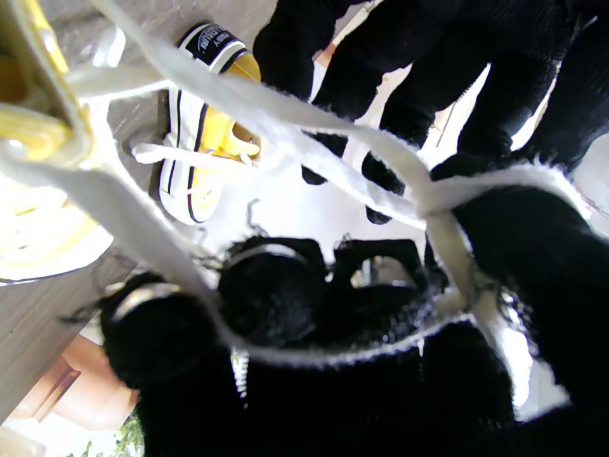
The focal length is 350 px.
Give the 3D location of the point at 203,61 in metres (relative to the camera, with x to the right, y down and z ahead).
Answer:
(-0.063, -0.107, 0.230)

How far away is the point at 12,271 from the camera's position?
14.9 cm

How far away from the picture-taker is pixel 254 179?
0.56m

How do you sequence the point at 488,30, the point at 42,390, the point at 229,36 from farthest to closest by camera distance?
1. the point at 42,390
2. the point at 229,36
3. the point at 488,30

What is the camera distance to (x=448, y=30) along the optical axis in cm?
11.2

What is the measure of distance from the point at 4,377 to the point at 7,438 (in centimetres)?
12.3

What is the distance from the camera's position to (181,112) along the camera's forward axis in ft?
0.85

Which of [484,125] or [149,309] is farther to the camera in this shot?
[484,125]

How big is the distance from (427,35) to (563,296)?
0.319ft

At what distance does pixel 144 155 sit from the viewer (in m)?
0.27

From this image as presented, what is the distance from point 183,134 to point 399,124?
185 millimetres

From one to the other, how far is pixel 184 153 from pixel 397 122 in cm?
19.1

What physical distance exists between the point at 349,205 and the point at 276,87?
481mm

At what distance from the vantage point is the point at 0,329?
0.27 m

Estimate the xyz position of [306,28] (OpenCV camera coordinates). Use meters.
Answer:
(0.001, -0.073, 0.129)

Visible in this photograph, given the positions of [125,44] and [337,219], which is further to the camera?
[337,219]

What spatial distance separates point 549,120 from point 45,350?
18.61 inches

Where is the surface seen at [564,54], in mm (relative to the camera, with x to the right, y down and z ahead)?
(77, -52, 95)

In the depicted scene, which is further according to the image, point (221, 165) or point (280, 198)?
point (280, 198)

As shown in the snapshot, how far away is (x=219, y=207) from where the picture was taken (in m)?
0.53

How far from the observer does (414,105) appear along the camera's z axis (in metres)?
0.14

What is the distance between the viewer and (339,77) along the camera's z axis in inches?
5.20

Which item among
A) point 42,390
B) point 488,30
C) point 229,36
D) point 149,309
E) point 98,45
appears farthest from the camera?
point 42,390
